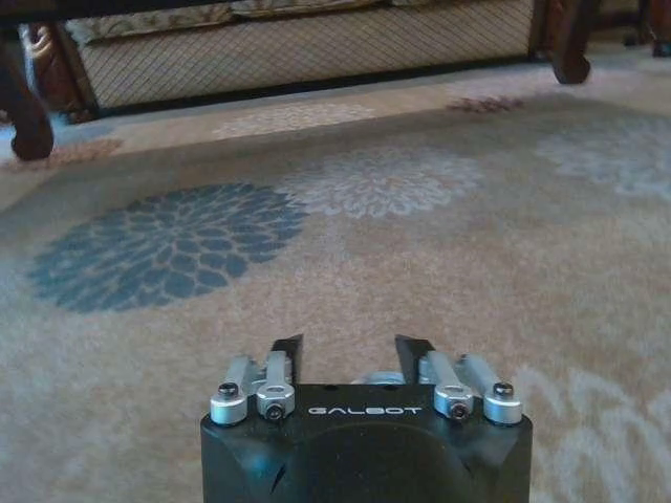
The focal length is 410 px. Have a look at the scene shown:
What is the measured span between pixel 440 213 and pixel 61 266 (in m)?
0.509

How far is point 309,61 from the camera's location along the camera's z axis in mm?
1548

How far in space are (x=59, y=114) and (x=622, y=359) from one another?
1.849m

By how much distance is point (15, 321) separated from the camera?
44.0 cm

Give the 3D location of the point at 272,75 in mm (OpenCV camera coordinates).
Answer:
(-230, -682, 1555)

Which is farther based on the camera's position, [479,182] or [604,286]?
[479,182]

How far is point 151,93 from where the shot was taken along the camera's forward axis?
1530 mm

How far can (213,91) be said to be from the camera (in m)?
1.554

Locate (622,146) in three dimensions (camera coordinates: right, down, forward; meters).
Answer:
(0.502, -0.191, 0.710)

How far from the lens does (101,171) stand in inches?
36.21

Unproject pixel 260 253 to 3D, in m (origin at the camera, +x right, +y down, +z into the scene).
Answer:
(-0.090, -0.003, 0.516)

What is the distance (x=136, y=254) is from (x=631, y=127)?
36.06 inches

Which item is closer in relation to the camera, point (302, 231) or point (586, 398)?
point (586, 398)

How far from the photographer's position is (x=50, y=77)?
1.446 meters

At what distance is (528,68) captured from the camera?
1554mm

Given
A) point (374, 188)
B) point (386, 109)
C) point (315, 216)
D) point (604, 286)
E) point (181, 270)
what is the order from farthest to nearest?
point (386, 109) > point (374, 188) > point (315, 216) > point (181, 270) > point (604, 286)

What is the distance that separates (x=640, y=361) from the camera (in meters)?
0.307

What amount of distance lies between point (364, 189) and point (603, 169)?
14.49 inches

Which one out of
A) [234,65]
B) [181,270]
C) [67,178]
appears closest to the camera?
[181,270]

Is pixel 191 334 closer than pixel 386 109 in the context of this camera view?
Yes

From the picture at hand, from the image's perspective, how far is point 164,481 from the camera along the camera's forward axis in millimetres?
264

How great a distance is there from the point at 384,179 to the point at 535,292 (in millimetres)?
353

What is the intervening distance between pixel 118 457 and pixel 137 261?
29.9 cm
